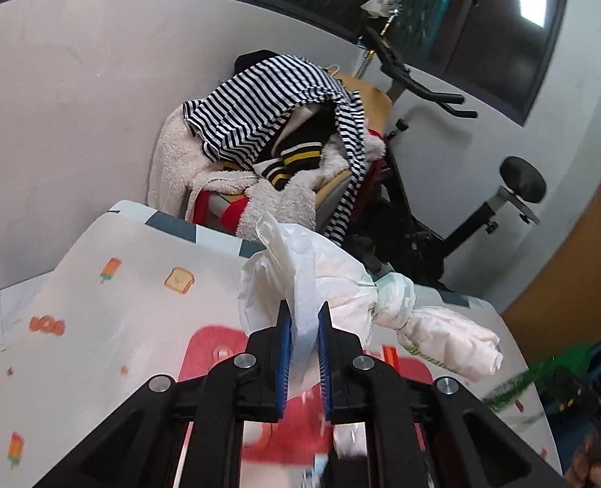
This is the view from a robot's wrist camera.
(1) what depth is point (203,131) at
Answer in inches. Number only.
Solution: 27.6
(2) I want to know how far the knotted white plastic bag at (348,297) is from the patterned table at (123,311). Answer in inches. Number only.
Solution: 13.2
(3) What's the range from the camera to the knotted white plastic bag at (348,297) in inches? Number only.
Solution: 5.2
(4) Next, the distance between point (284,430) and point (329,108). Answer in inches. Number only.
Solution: 27.9
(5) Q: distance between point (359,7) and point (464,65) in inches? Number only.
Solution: 28.0
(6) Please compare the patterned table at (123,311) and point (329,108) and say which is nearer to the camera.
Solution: patterned table at (123,311)
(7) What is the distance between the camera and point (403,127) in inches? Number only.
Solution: 38.0
